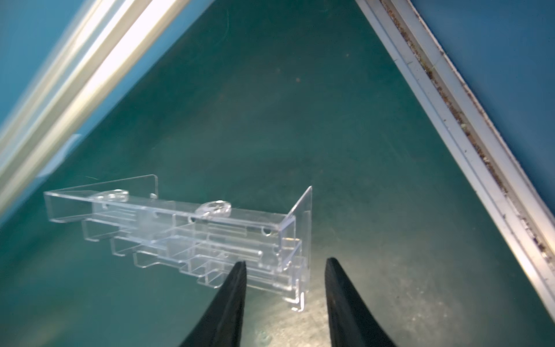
distance from camera to the surface at (507, 259) - 0.144 m.
the surface at (399, 95) depth (from camera) - 0.159 m.
Euclidean distance the surface at (118, 17) to the surface at (257, 55) - 0.112 m.
the surface at (110, 322) depth estimate - 0.299 m.
